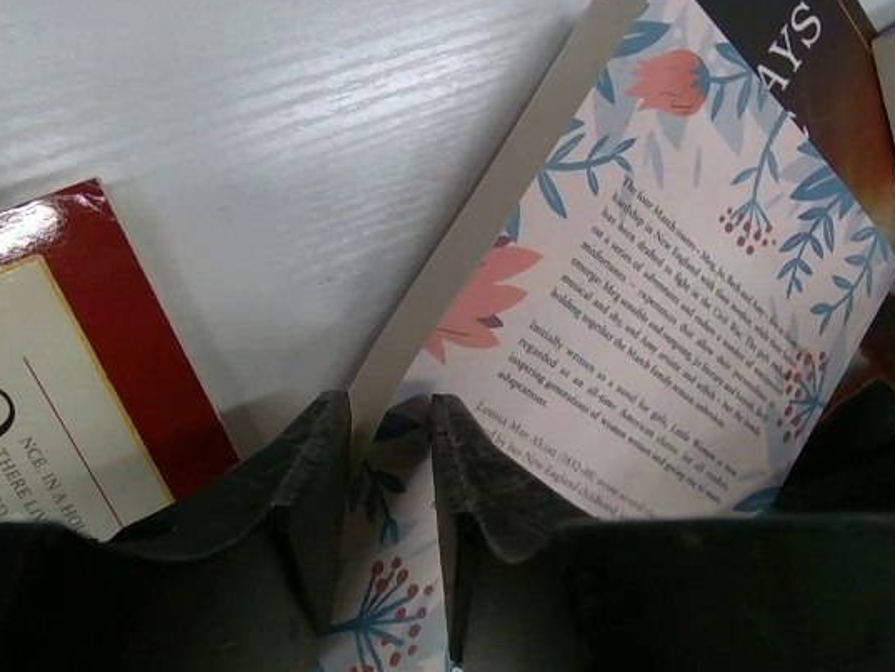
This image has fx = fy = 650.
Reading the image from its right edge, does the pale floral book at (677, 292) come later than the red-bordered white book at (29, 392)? no
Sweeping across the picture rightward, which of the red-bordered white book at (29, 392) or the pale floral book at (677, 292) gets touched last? the pale floral book
